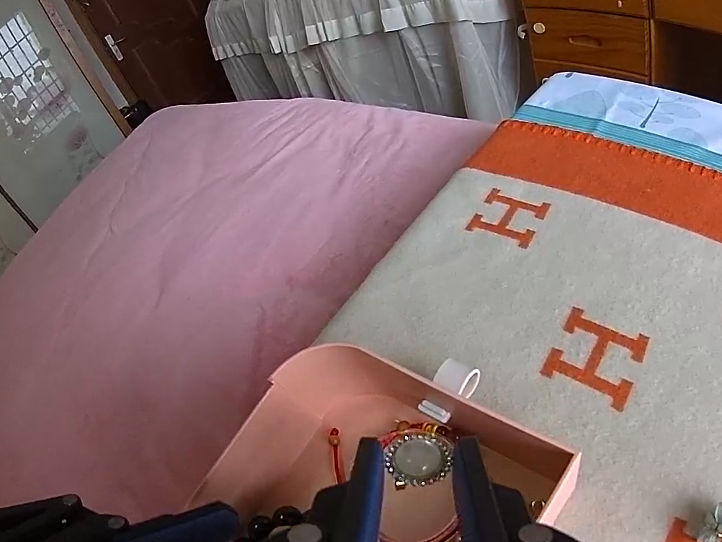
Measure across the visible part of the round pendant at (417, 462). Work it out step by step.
Actual span ≈ 2.6 cm
Endpoints: (416, 430), (419, 485)
Apparent span = √((419 - 416)² + (485 - 430)²) = 55 px
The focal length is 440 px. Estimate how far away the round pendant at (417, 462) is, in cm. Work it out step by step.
Depth = focal length × actual span / apparent span = 440 × 2.6 / 55 = 20.8 cm
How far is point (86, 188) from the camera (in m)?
1.176
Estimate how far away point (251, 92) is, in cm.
176.0
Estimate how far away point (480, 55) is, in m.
1.001
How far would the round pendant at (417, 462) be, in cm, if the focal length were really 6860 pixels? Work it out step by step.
Depth = focal length × actual span / apparent span = 6860 × 2.6 / 55 = 324.3 cm
